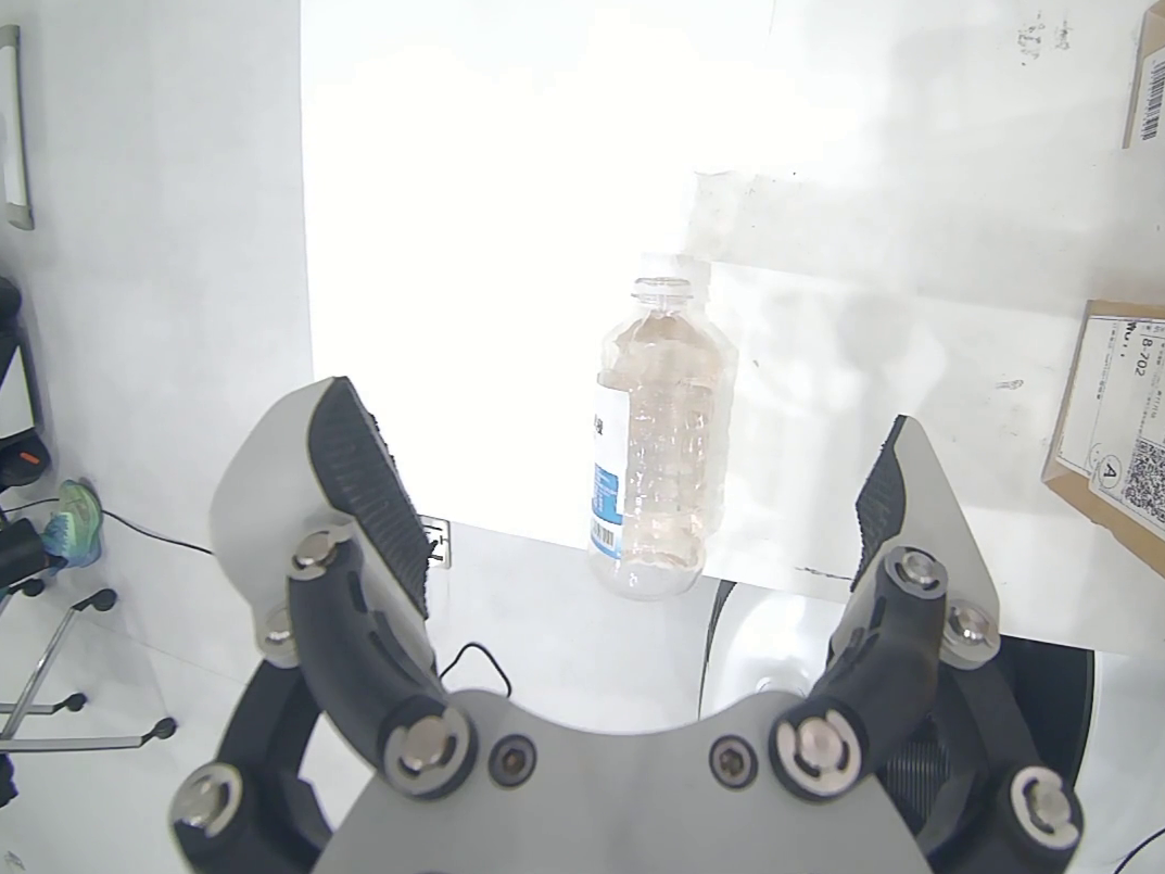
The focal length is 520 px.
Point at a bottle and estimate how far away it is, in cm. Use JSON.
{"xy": [658, 447], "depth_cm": 23.4}
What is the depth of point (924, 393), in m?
0.275
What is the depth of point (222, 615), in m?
1.305
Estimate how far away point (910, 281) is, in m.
0.265
